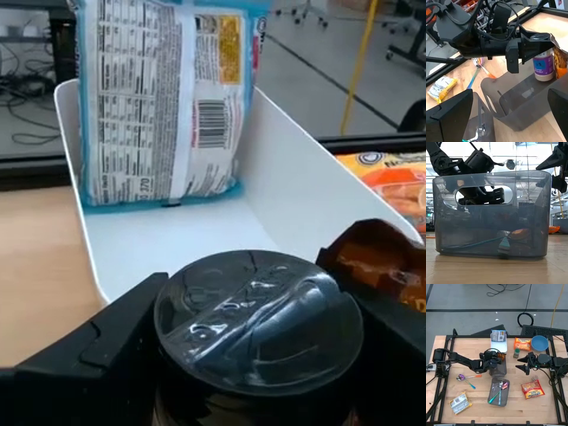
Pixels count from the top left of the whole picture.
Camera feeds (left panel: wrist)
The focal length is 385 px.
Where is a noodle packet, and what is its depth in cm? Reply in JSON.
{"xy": [162, 100], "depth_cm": 22.5}
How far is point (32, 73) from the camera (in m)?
2.471
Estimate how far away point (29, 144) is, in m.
1.900
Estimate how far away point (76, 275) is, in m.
0.222
